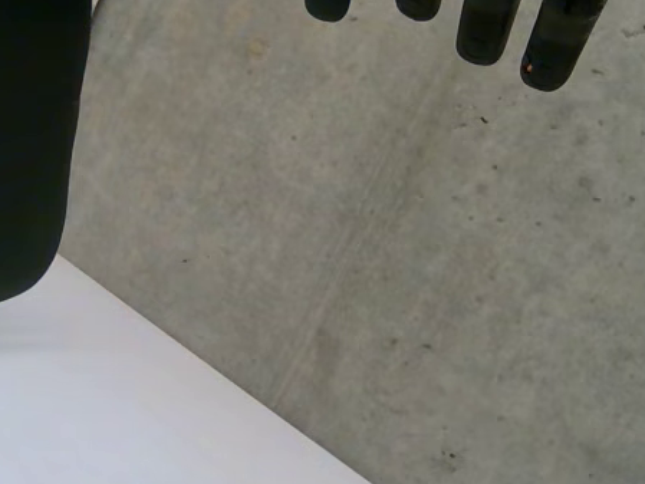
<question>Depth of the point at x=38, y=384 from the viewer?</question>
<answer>20.4 inches</answer>
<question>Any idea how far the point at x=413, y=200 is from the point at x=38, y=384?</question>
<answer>17.1 inches</answer>
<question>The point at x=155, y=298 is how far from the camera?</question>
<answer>31.4 inches</answer>
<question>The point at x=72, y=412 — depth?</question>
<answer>19.8 inches</answer>
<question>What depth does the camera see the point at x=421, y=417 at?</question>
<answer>25.2 inches</answer>
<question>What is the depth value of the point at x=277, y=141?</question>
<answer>29.2 inches</answer>
